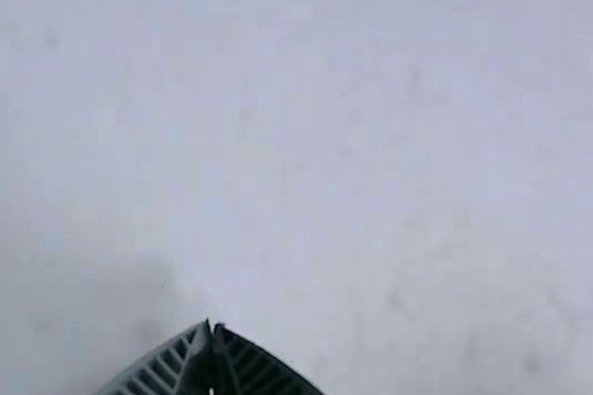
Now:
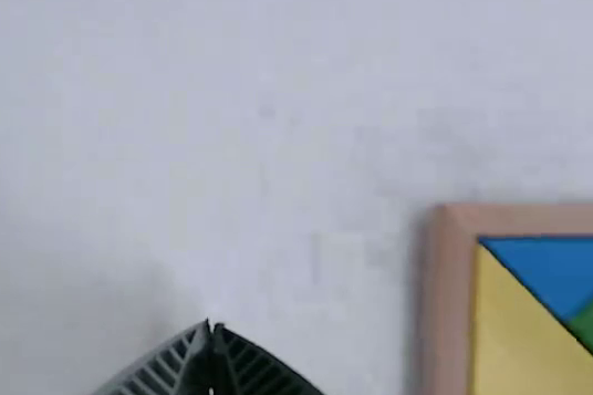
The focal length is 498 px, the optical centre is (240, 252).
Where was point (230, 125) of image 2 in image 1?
[357, 305]
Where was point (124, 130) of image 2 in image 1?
[262, 281]
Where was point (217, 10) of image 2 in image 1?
[370, 203]
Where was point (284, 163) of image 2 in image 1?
[397, 353]
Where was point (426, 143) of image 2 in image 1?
[522, 372]
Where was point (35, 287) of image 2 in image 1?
out of view
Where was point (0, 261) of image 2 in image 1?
[108, 371]
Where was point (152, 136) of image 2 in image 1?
[285, 294]
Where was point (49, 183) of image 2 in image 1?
[179, 309]
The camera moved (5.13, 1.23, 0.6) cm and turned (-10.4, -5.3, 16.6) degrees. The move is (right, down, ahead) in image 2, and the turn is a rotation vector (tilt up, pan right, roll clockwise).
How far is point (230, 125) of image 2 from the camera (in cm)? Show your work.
Match in image 1: (357, 305)
Lens distortion: small
With the camera's turn undone = (357, 305) rotated by (10.4, 5.3, -16.6) degrees = (404, 172)
Parallax in x = 404 - 230 = 174 px
Pixels from centre = 404 - 240 = 164 px
Depth = (focal length * move right - pixels from centre * move ahead) / parallax = (498 * 5.13 - 164 * 0.6) / 174 = (2554.74 - 98.4) / 174 = 2456.34 / 174 = 14.1 cm
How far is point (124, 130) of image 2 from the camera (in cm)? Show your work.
Match in image 1: (262, 281)
Lens distortion: small
With the camera's turn undone = (262, 281) rotated by (10.4, 5.3, -16.6) degrees = (303, 177)
Parallax in x = 303 - 124 = 179 px
Pixels from centre = 303 - 240 = 63 px
Depth = (focal length * move right - pixels from centre * move ahead) / parallax = (498 * 5.13 - 63 * 0.6) / 179 = (2554.74 - 37.8) / 179 = 2516.94 / 179 = 14.1 cm
